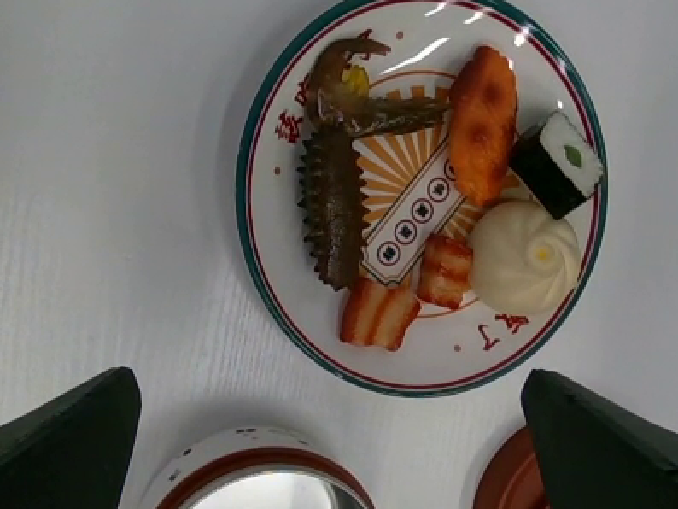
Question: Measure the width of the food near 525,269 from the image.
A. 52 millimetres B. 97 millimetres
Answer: A. 52 millimetres

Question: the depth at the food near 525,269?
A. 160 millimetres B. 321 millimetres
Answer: B. 321 millimetres

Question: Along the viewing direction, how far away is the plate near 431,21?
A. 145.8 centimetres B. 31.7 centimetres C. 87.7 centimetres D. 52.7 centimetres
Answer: B. 31.7 centimetres

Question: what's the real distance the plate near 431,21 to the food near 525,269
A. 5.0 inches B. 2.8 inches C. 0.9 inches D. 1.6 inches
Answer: A. 5.0 inches

